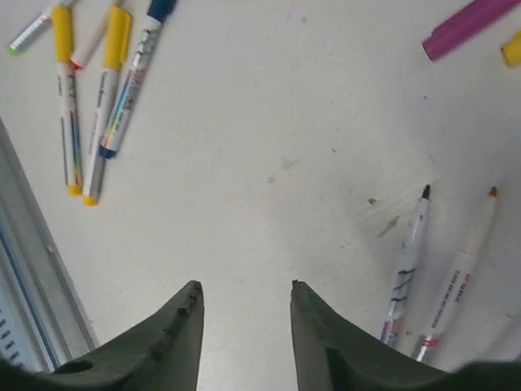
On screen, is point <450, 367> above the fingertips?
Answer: No.
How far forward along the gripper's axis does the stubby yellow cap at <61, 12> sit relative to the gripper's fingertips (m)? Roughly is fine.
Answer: The along-axis distance from the fingertips to the stubby yellow cap at <61, 12> works out to 0.24 meters.
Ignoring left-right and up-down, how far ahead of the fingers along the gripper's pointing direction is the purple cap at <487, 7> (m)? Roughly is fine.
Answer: The approach depth from the fingertips to the purple cap at <487, 7> is about 0.12 meters.
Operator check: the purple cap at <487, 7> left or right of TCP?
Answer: Relative to the gripper, the purple cap at <487, 7> is on the right.
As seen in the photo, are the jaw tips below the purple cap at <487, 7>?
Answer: Yes.
